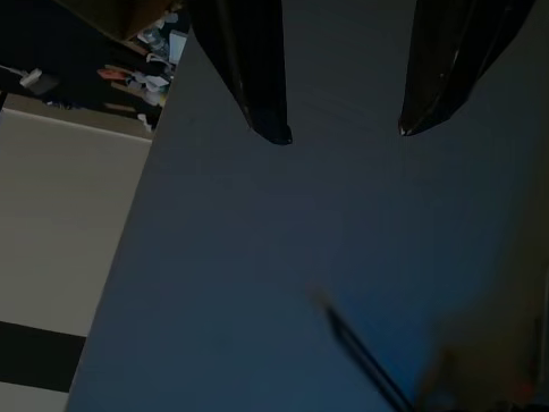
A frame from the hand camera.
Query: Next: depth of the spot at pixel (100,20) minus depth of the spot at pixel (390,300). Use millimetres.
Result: Roughly 878 millimeters
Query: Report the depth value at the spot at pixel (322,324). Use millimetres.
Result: Roughly 371 millimeters
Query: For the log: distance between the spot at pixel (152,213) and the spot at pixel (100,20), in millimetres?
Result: Roughly 1087 millimeters
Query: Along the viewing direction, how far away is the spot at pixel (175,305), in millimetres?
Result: Roughly 361 millimeters
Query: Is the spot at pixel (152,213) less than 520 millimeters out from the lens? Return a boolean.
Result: True
